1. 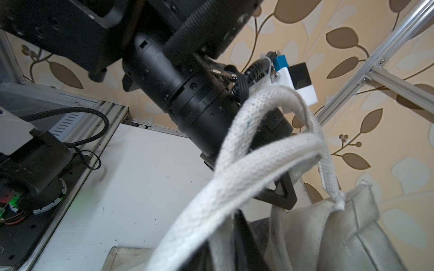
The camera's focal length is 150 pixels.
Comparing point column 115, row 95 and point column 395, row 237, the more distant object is point column 115, row 95.
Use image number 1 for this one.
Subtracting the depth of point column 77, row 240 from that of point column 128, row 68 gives -16.2 centimeters.
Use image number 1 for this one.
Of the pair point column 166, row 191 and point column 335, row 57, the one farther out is point column 335, row 57.
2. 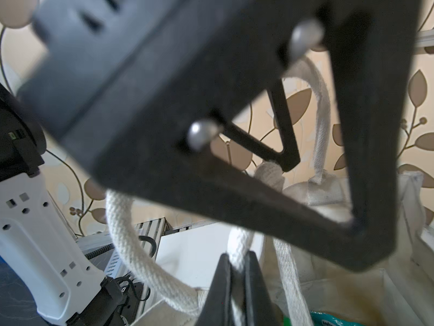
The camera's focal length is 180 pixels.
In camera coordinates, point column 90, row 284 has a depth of 30.1 centimeters.
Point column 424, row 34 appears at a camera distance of 36.0 centimeters.
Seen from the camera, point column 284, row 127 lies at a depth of 13.3 centimeters.
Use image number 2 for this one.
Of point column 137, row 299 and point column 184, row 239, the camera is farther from point column 184, row 239.
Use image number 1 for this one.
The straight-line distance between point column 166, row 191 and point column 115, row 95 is 36.1 centimeters.
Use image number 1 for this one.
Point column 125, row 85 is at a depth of 13.4 centimeters.
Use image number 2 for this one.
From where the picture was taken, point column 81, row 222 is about 65.2 centimeters away.
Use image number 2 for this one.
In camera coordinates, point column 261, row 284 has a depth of 6.6 centimeters.
